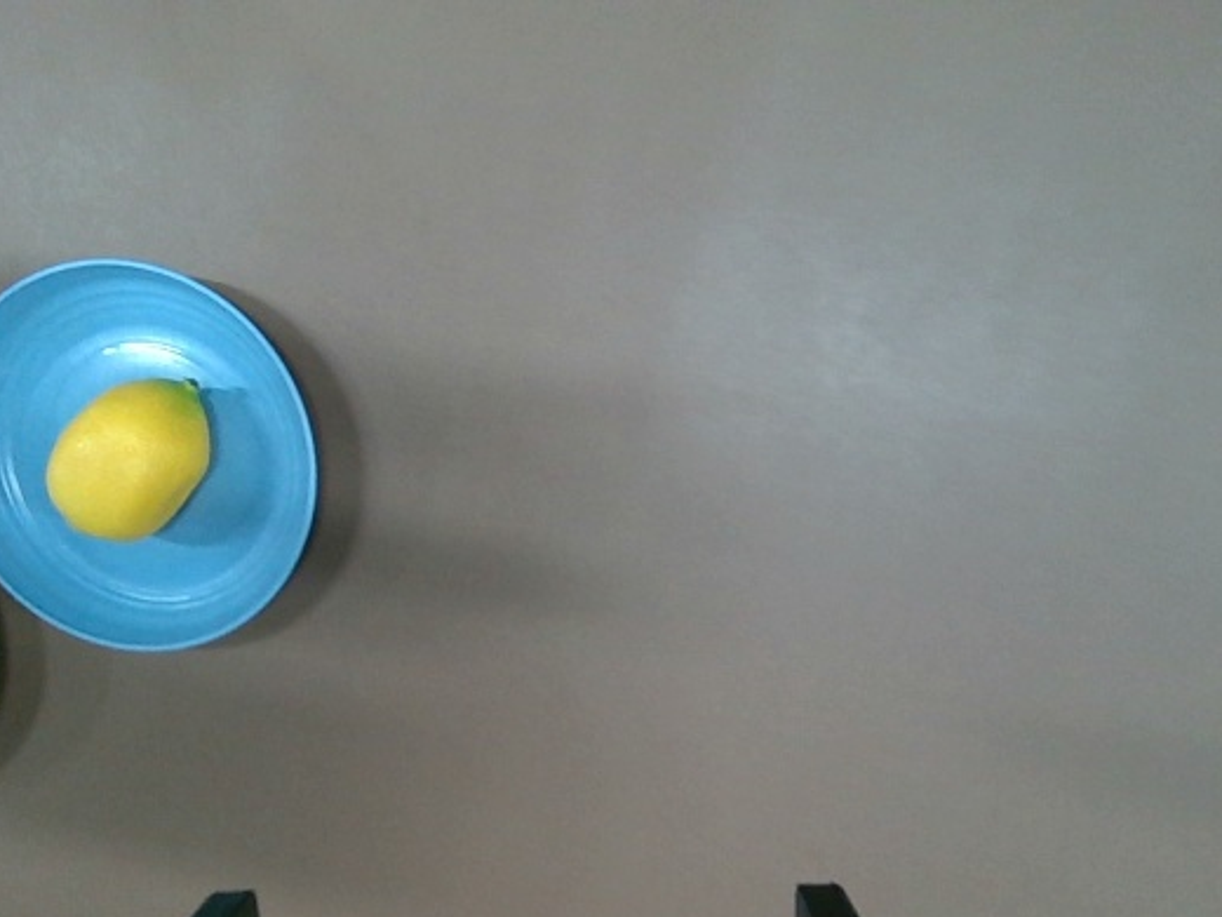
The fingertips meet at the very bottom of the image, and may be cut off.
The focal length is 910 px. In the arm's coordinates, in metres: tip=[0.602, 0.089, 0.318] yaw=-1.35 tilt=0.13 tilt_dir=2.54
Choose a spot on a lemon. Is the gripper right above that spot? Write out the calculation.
Lemon: at (128, 459)
Where the gripper would land: (622, 559)
Gap right in the picture ≈ -0.225 m
Gap up in the picture ≈ 0.059 m
Picture right, in the arm's axes = (cos(yaw), sin(yaw)) = (cos(-1.35), sin(-1.35)) = (0.219, -0.976)
Picture up, in the arm's axes = (-sin(yaw), cos(yaw)) = (0.976, 0.219)
Move = gap right · picture right + gap up · picture up = -0.225 · (0.219, -0.976) + 0.059 · (0.976, 0.219) = (0.008, 0.233) m
Target = tip + move = (0.602, 0.089) + (0.008, 0.233) = (0.610, 0.322) m
Distance to move = √(0.008² + 0.233²) = 0.233 m
Lined up (within 0.02 m)? 0.233 ≥ 0.02, so no
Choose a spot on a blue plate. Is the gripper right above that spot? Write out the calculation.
Blue plate: at (76, 330)
Where the gripper would land: (622, 559)
Gap right in the picture ≈ -0.272 m
Gap up in the picture ≈ 0.121 m
Picture right, in the arm's axes = (cos(yaw), sin(yaw)) = (cos(-1.35), sin(-1.35)) = (0.219, -0.976)
Picture up, in the arm's axes = (-sin(yaw), cos(yaw)) = (0.976, 0.219)
Move = gap right · picture right + gap up · picture up = -0.272 · (0.219, -0.976) + 0.121 · (0.976, 0.219) = (0.059, 0.292) m
Target = tip + move = (0.602, 0.089) + (0.059, 0.292) = (0.661, 0.381) m
Distance to move = √(0.059² + 0.292²) = 0.298 m
Lined up (within 0.02 m)? 0.298 ≥ 0.02, so no
